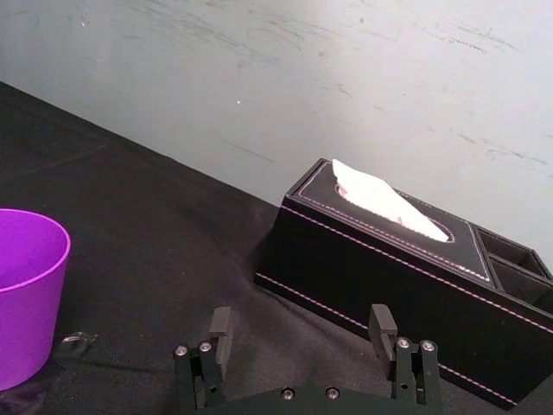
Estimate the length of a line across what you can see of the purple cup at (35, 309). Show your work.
Actual size: about 8.9 cm
Edge pixels: (35, 213), (35, 372)
Size in the image = 372 - 213 = 159 px
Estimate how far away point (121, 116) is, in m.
0.791
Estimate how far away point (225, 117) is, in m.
0.704
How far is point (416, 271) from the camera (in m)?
0.255
